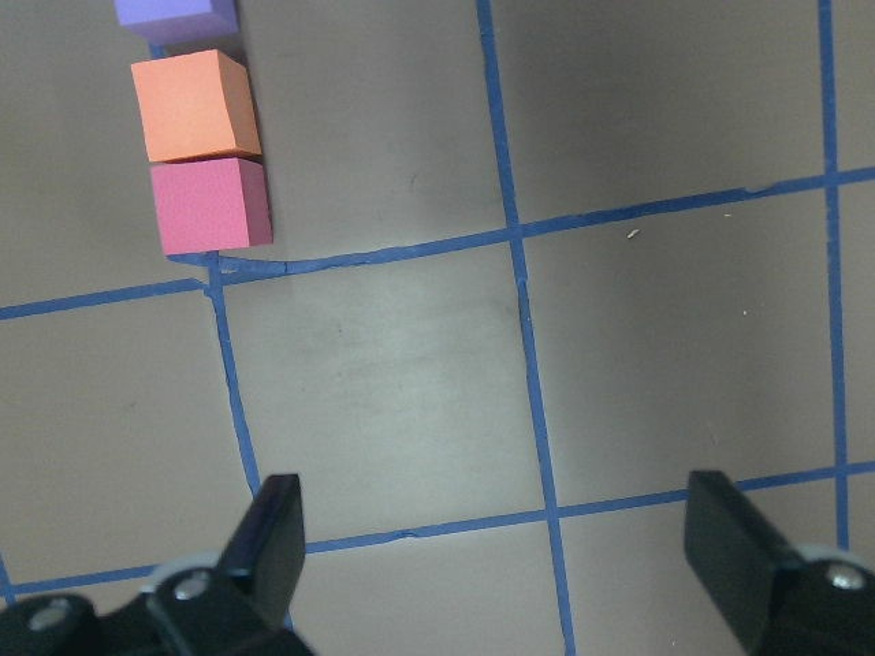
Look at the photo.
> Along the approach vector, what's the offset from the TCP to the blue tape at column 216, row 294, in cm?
35 cm.
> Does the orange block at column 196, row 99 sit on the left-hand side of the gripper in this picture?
Yep.
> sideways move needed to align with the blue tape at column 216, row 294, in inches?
8 in to the left.
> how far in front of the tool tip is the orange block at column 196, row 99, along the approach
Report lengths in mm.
287 mm.
